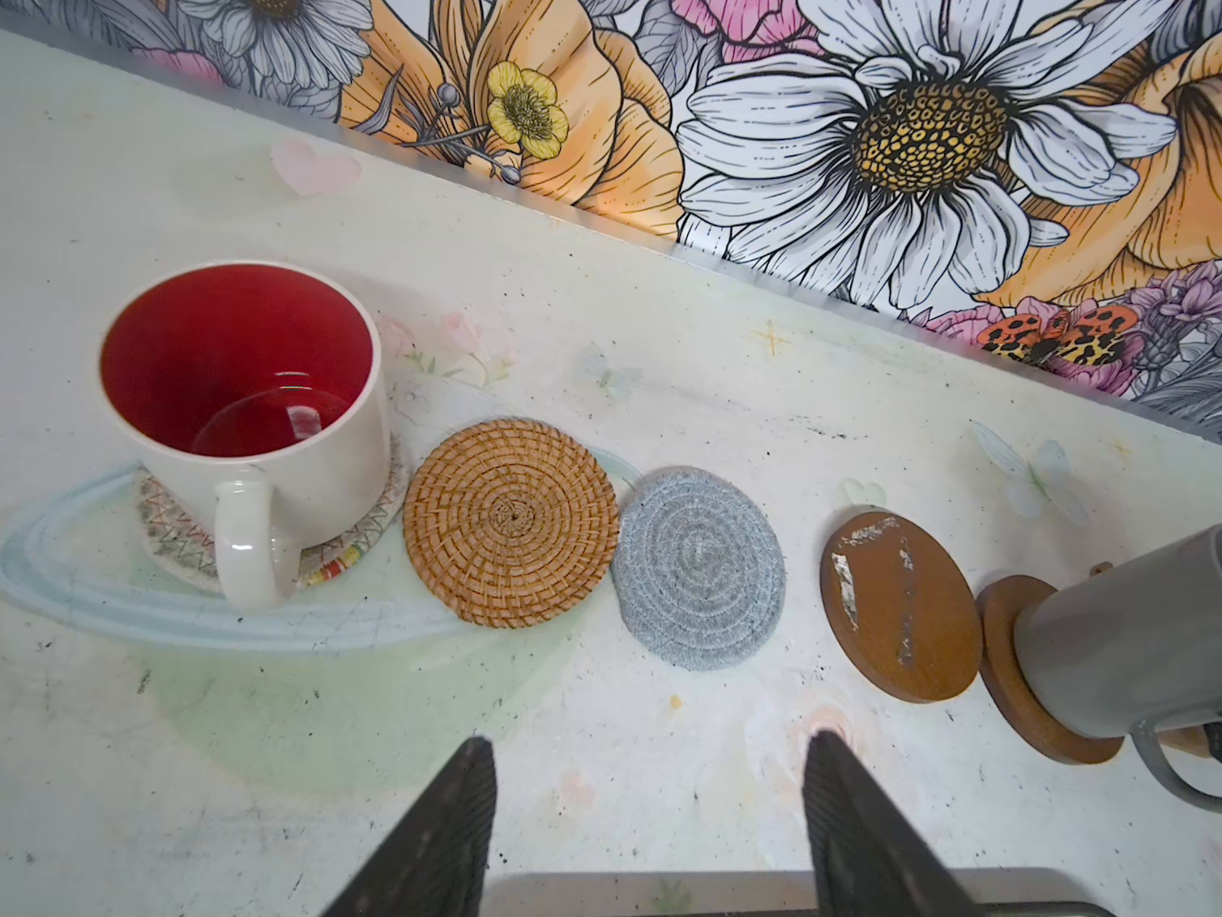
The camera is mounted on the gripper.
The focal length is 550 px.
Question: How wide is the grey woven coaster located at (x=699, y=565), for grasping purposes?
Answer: Roughly 10.3cm.

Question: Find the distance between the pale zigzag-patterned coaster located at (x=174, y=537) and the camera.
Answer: Roughly 22.7cm.

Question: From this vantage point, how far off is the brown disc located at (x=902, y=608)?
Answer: Roughly 33.1cm.

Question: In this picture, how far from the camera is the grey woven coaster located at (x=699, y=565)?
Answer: Roughly 30.5cm.

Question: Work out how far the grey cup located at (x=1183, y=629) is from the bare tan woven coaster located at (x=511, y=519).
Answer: Roughly 33.4cm.

